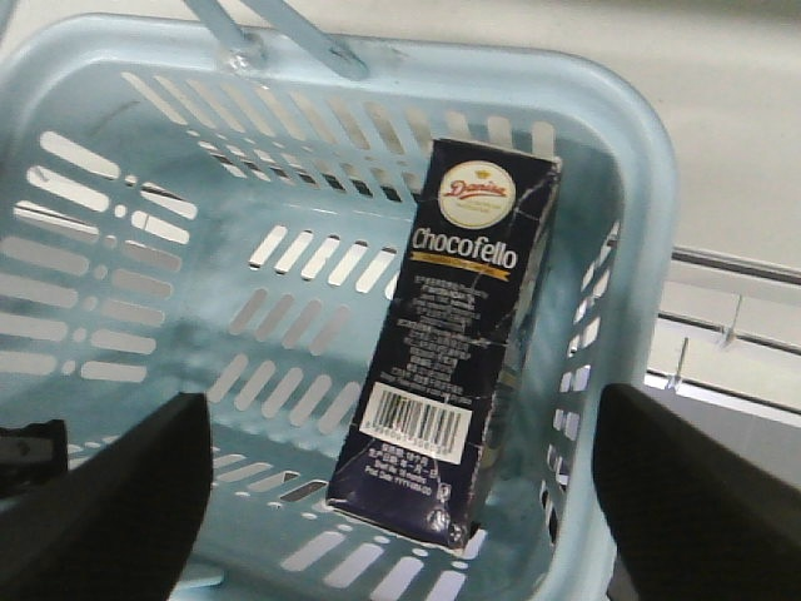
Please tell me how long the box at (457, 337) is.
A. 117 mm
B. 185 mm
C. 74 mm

A

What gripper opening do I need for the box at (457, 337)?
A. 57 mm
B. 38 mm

B

